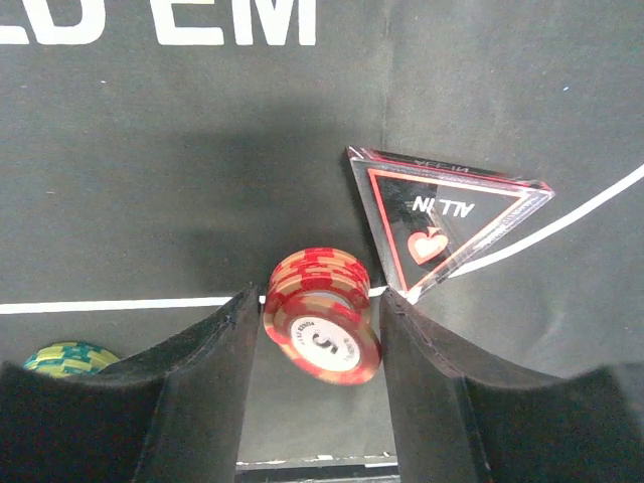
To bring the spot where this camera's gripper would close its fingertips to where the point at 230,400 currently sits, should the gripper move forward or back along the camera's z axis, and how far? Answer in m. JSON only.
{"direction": "back", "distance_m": 0.040}

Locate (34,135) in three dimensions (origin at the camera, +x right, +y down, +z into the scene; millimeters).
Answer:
(-85, -33, 115)

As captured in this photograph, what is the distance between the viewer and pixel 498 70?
0.12 meters

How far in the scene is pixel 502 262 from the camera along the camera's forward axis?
158mm

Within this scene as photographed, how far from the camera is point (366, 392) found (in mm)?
203

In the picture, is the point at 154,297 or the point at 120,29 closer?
the point at 120,29

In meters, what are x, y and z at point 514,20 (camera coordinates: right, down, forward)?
(0.053, -0.062, 0.107)

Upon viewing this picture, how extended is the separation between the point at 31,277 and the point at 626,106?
0.21 m

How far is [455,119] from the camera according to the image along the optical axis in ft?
0.40

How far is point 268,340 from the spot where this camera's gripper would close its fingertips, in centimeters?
4.0

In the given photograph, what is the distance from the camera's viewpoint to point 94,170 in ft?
0.40

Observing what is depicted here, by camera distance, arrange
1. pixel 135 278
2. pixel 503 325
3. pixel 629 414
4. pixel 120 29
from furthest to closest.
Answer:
pixel 503 325 > pixel 135 278 > pixel 120 29 > pixel 629 414

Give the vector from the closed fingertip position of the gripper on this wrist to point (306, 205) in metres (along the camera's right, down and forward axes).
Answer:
(-0.004, -0.033, -0.013)

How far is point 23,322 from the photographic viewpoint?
0.16 m

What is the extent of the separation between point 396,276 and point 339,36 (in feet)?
0.27

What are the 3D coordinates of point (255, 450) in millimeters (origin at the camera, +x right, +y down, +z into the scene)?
(-39, 120, 229)

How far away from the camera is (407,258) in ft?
0.47

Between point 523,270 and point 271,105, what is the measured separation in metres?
0.12

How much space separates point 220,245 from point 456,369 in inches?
3.76

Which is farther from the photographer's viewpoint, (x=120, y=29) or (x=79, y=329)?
(x=79, y=329)

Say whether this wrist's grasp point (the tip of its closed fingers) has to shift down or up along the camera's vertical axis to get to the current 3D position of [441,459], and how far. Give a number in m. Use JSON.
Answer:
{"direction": "down", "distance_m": 0.022}

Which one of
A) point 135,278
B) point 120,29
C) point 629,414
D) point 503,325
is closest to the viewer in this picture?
point 629,414

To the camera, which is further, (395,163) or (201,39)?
(395,163)

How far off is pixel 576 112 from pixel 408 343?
0.09m

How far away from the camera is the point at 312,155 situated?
126 mm

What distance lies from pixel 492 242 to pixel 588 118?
1.95 inches

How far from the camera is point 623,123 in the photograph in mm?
127
